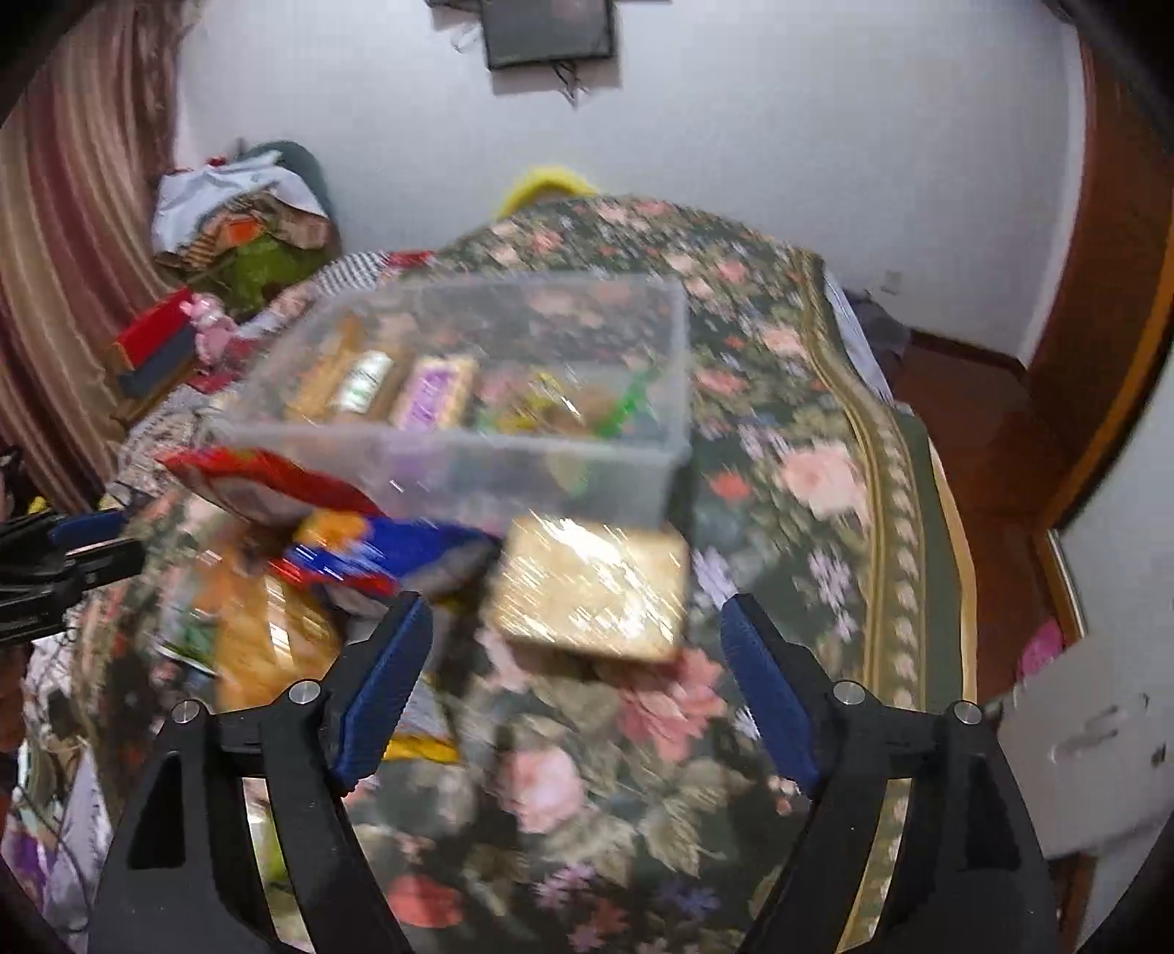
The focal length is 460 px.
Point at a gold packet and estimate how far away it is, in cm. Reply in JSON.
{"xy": [591, 588], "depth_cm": 17.6}
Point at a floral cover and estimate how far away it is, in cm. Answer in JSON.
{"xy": [808, 470], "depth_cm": 22.7}
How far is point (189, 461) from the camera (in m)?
0.14
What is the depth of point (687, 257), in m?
0.55
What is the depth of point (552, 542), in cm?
18.8
